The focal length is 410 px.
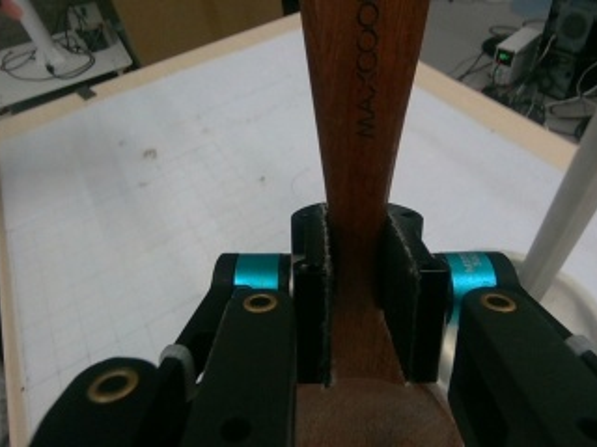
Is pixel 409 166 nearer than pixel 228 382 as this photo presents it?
No

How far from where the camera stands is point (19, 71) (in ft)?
6.622

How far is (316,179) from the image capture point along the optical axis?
0.429m

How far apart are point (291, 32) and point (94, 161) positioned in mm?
384

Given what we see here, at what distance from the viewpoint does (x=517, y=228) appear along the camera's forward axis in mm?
354

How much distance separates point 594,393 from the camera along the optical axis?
0.047 m

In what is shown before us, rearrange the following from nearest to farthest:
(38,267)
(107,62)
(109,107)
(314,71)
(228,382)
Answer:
(228,382) < (314,71) < (38,267) < (109,107) < (107,62)

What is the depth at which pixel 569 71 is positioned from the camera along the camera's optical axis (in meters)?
1.441

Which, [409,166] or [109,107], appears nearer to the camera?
[409,166]

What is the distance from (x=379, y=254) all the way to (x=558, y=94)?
1.804 metres

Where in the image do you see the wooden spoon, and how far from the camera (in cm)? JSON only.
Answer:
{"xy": [360, 140], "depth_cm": 7.7}

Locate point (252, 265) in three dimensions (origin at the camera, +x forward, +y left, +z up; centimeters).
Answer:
(8.4, 0.9, -0.9)

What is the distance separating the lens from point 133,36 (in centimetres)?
180.3

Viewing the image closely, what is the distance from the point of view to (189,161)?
478 millimetres

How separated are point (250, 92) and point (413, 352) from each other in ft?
1.761

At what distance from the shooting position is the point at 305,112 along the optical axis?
51.5cm

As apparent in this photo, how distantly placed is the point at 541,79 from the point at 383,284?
1.827m

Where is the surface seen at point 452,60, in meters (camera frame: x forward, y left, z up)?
(1.852, -0.716, 0.759)
